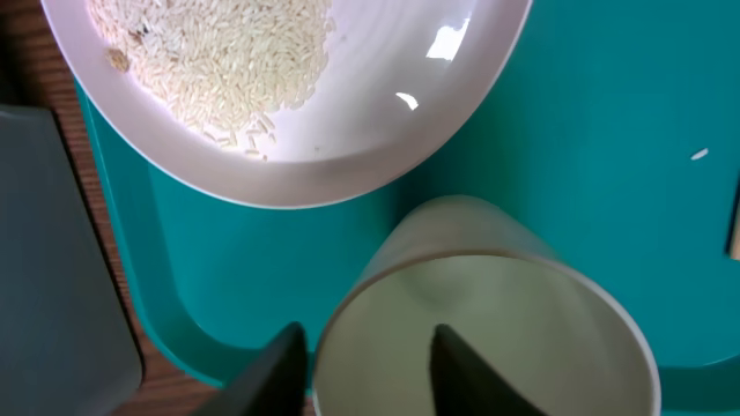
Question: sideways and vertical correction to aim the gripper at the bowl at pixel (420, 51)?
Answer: 20 mm right and 66 mm up

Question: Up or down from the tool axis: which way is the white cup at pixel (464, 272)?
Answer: down

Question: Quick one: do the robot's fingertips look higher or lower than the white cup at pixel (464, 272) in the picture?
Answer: lower

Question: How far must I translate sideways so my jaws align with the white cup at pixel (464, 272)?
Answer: 41 mm right

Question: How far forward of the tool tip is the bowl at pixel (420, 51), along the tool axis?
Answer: 82 mm

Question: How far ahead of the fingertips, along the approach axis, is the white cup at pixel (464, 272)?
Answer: 62 mm

